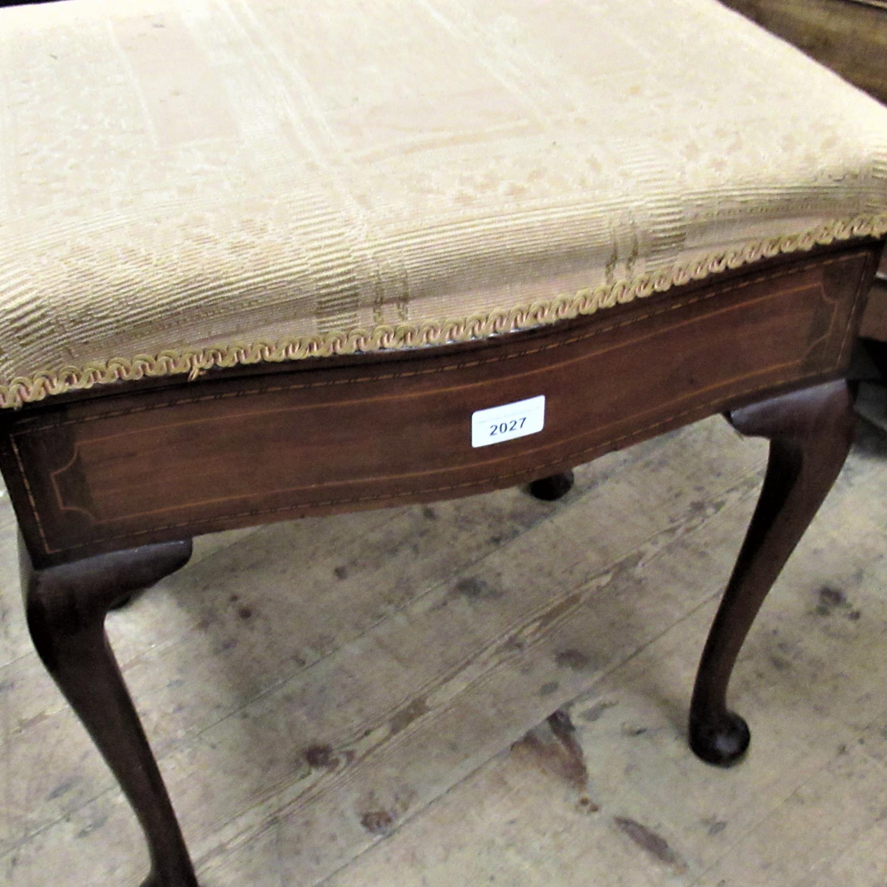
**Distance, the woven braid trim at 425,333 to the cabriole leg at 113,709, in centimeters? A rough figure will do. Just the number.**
31

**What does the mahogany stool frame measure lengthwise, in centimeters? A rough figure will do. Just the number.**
48

